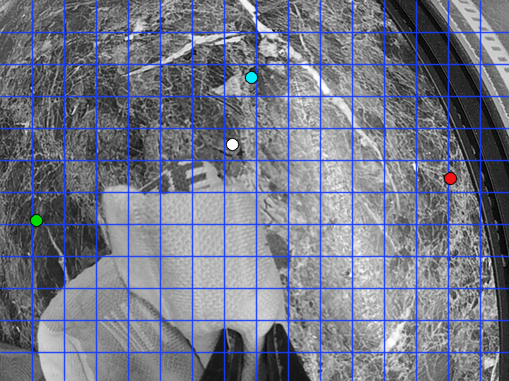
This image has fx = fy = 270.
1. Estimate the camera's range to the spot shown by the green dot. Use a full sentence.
The estimated depth of the spot shown by the green dot from the camera is 122 millimetres.
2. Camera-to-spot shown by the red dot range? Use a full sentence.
From where the picture was taken, the spot shown by the red dot is about 126 millimetres away.
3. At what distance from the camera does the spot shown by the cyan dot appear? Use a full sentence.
The camera is separated from the spot shown by the cyan dot by 136 millimetres.
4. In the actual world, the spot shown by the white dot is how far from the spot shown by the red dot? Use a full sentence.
The spot shown by the white dot and the spot shown by the red dot sit about 124 millimetres from each other.
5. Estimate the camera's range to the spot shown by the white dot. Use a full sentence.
Along the camera's viewing axis, the spot shown by the white dot is 129 millimetres out.
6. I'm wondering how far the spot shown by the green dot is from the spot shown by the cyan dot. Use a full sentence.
The direct distance between the spot shown by the cyan dot and the spot shown by the green dot works out to 144 millimetres.
